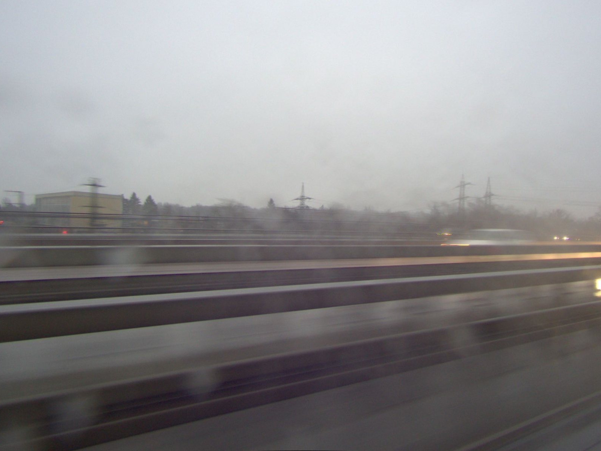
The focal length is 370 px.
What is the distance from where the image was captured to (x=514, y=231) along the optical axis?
1690 centimetres

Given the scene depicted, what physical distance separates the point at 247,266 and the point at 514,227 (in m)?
17.0

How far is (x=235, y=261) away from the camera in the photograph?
3.93 metres

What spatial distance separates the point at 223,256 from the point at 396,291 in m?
1.73

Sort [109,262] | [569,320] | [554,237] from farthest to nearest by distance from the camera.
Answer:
[554,237], [569,320], [109,262]

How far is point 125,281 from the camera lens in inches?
138

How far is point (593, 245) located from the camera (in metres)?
7.69

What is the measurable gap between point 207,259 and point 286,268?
1.15m

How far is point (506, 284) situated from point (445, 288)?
0.91 meters

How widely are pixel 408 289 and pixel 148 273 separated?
8.40 feet

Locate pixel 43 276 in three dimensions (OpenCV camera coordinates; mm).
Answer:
(-2317, 443, 3360)

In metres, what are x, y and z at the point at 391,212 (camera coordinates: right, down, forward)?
(6.97, -1.00, 28.35)

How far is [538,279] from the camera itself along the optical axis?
421 cm

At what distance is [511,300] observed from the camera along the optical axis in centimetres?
611

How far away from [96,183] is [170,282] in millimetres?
58258

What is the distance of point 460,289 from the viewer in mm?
3589

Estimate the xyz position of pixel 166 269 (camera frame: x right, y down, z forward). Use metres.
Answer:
(-1.36, 0.42, 3.76)

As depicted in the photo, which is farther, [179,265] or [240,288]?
[240,288]

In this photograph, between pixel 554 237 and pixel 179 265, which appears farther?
pixel 554 237

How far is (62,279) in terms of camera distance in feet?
11.2

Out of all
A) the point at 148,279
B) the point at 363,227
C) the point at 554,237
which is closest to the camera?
the point at 148,279

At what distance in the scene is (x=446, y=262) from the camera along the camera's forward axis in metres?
6.07

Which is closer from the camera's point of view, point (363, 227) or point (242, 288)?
point (242, 288)
